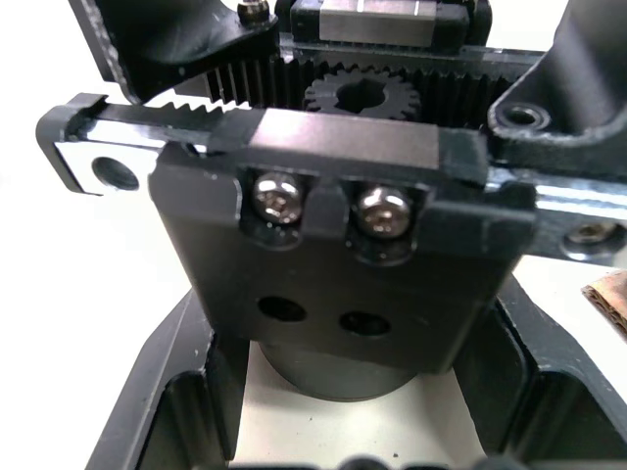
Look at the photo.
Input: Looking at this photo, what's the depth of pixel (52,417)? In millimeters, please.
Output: 83 mm
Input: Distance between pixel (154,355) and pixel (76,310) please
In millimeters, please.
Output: 52 mm
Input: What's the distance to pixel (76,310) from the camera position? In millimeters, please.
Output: 100 mm
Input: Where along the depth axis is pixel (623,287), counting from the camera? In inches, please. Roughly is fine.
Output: 4 in
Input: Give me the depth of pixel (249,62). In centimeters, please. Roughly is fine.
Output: 7 cm
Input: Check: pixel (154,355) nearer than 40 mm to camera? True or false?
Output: false
